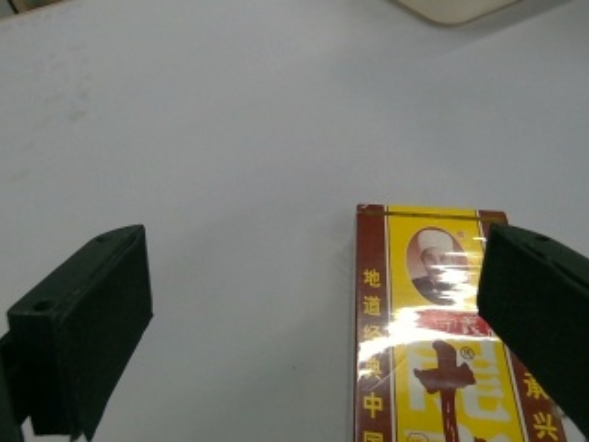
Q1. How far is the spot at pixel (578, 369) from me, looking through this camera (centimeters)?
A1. 7.2 cm from the camera.

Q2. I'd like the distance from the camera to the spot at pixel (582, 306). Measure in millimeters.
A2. It's about 70 mm away.

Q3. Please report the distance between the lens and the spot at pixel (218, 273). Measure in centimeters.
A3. Somewhere near 17.7 cm.

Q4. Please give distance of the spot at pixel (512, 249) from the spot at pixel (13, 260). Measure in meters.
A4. 0.207 m

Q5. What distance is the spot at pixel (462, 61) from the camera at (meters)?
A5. Roughly 0.268 m from the viewpoint.

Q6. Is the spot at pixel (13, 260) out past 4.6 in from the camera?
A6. yes

